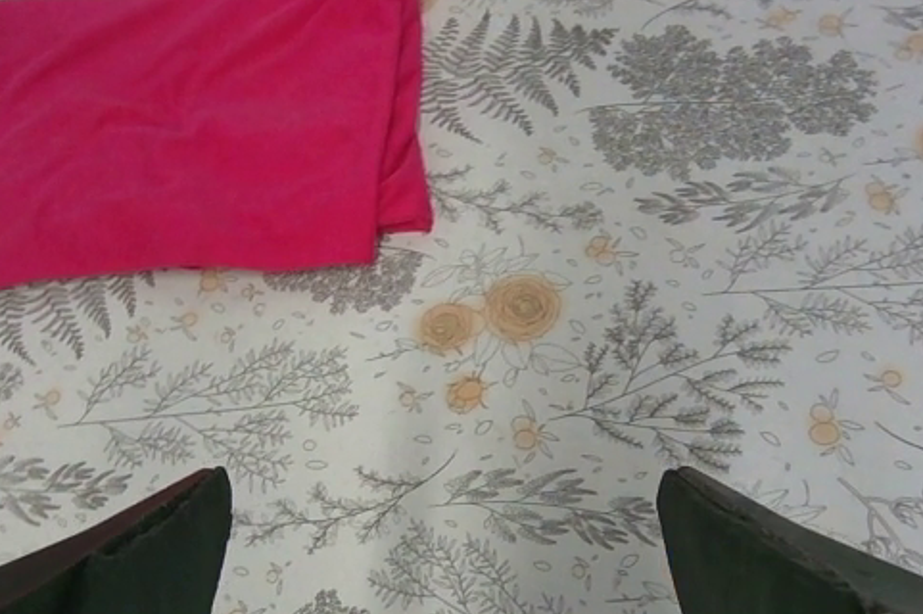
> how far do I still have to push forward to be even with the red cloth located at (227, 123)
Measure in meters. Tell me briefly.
0.325m or so.
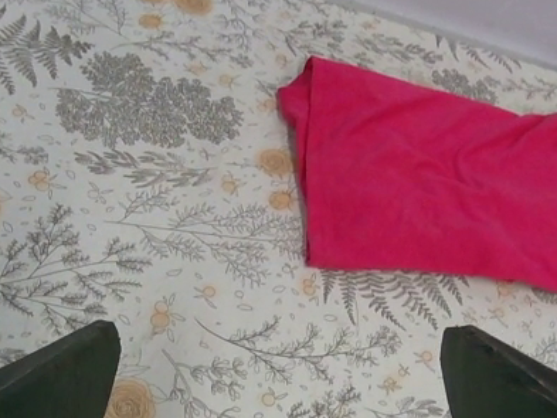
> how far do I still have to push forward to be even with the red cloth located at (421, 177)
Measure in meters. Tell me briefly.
0.299m or so.
